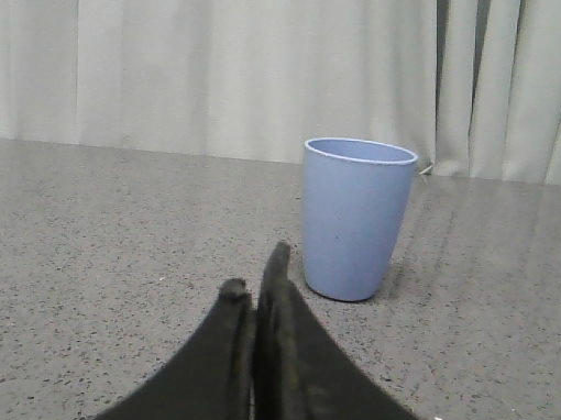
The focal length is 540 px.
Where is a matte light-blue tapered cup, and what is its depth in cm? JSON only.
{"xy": [354, 217], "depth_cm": 35.5}
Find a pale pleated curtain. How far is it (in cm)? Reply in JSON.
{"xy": [187, 54], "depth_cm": 74.6}
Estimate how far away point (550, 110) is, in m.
0.800
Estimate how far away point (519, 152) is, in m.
0.819
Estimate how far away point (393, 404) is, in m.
0.074
